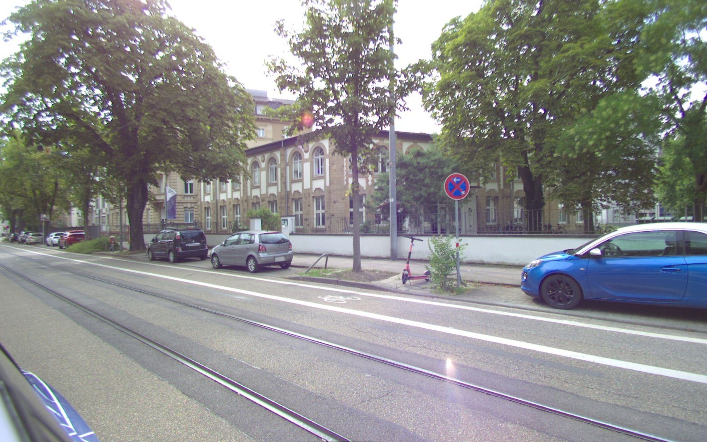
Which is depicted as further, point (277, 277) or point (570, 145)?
point (570, 145)

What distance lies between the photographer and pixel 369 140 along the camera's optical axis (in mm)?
10492

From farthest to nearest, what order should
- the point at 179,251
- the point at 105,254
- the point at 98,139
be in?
the point at 105,254, the point at 98,139, the point at 179,251

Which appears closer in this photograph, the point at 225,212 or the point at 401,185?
the point at 401,185

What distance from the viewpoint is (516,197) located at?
102 ft

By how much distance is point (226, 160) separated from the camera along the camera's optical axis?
18.9 metres

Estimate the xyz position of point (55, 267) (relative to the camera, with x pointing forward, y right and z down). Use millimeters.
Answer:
(16699, -13303, 2089)

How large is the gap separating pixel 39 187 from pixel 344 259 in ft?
136

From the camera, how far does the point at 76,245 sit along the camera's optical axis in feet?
102

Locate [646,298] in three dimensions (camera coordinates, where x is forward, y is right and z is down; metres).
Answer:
(5.78, 4.69, 1.20)

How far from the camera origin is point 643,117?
13608 millimetres

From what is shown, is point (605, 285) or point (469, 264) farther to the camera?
point (469, 264)

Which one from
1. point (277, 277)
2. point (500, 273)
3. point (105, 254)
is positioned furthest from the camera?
point (105, 254)

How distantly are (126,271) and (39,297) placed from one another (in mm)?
5539

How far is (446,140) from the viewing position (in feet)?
70.0

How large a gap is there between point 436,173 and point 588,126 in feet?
23.1

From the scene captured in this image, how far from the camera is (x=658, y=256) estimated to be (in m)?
5.69

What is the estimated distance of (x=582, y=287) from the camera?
630 centimetres

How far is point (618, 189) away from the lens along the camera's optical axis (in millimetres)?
18231

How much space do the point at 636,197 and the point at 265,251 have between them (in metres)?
15.8

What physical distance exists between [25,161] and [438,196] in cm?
4464

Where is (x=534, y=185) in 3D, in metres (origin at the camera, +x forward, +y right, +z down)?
(21.82, 11.06, -2.00)

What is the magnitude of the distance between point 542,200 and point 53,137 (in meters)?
28.9
